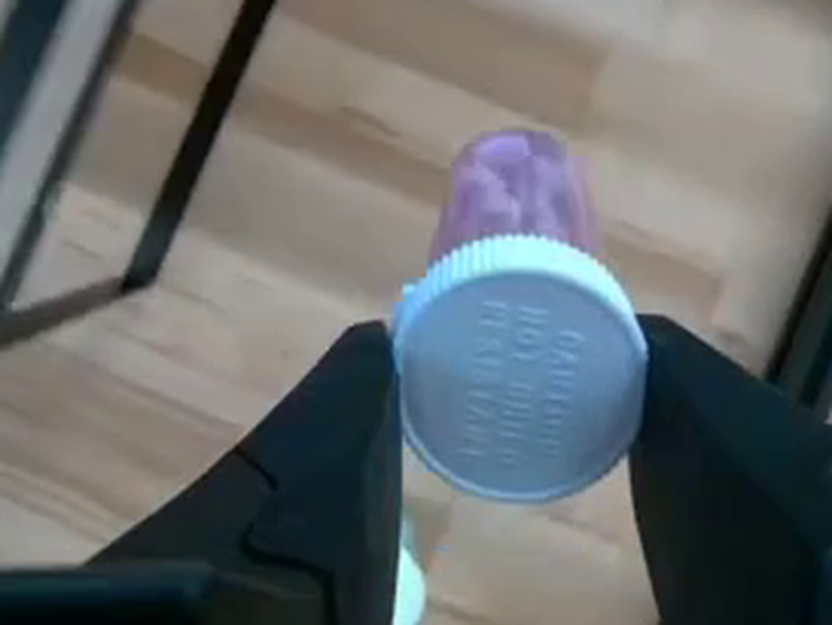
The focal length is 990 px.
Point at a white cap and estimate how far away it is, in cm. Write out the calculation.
Position in the image: (519, 342)
Edge pixels: (519, 236), (519, 501)
Apparent span = 501 − 236 = 265 px
Real span ≈ 2.7 cm
Distance = focal length × real span / apparent span = 990 × 2.7 / 265 = 10.1 cm
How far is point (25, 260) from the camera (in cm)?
21.8
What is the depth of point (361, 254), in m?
0.372
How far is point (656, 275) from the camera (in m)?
0.373
